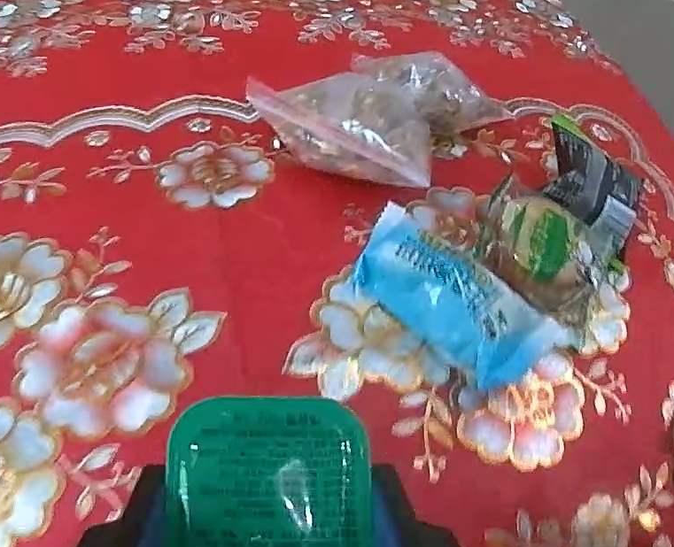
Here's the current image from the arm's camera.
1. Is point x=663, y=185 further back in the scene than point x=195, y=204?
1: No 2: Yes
2
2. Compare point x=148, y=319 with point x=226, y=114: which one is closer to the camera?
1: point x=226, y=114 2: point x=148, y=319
2
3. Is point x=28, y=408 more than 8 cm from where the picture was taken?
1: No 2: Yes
2
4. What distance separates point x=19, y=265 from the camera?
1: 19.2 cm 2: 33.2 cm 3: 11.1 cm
1
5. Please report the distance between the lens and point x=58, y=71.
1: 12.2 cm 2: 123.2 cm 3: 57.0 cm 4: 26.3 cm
4
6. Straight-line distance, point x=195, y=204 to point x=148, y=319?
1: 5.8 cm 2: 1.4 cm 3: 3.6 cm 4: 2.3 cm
1
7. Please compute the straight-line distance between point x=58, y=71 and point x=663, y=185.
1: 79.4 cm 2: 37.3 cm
2
